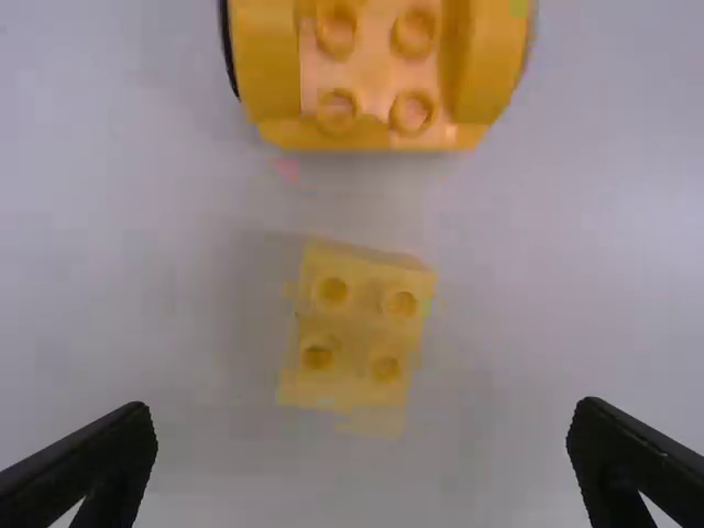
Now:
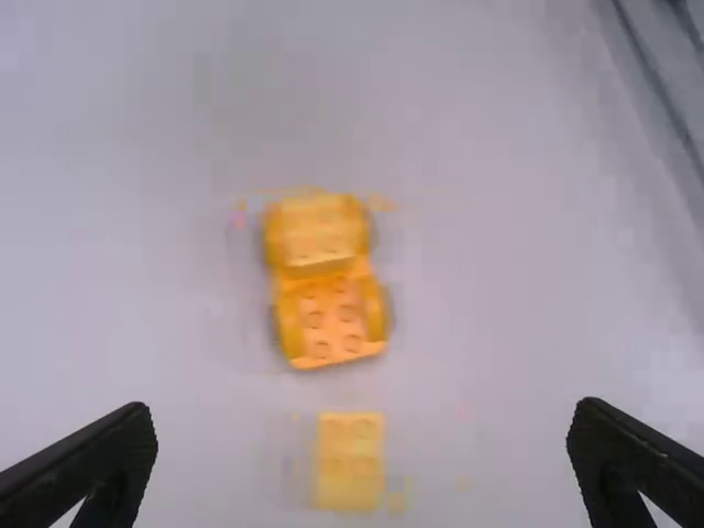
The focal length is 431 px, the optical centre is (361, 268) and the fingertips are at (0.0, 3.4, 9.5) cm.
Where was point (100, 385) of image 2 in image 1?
out of view
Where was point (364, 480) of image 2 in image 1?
[374, 387]
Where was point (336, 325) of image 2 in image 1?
[382, 59]
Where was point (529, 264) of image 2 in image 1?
out of view
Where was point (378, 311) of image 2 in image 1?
[518, 45]
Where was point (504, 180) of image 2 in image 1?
out of view
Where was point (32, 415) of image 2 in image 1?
out of view
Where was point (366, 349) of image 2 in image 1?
[437, 136]
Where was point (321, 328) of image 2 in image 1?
[346, 60]
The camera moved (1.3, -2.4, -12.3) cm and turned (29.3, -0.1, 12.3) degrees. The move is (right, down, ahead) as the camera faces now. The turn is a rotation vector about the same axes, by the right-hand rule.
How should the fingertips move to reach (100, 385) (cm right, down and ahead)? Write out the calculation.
Match in image 1: out of view, so can't triangulate
Depth ≈ 22.4 cm
Right of the camera ≈ -13.7 cm
Down from the camera ≈ 6.2 cm
Offset = (right, down, depth) - fingertips = (-13.7, 6.2, 22.4) - (0.0, 3.4, 9.5) = (-13.7, 2.8, 12.9) cm
Between the fingers? no
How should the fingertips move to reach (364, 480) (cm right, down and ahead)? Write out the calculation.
Match in image 1: (374, 387)
Lens distortion: small
Corrected for the turn = (374, 387) rotated by (-29.3, 0.1, -12.3) degrees = (443, 684)
Shift in y = 684 - 480 = 204 px
Pixels from centre = 684 - 268 = 416 px
Depth = (focal length × move down - pixels from centre × move ahead) / shift = (431 × (-2.4) - 416 × (-12.3)) / 204 = (-1034.4 - (-5116.8)) / 204 = 4082.4 / 204 = 20.0 cm
Right of the camera = (x - centre x) × depth / focal length = (364 - 361) × 20.0 / 431 = 0.1 cm
Down from the camera = (y - centre y) × depth / focal length = (480 - 268) × 20.0 / 431 = 9.8 cm
Offset = (right, down, depth) - fingertips = (0.1, 9.8, 20.0) - (0.0, 3.4, 9.5) = (0.1, 6.4, 10.5) cm
Between the fingers? no
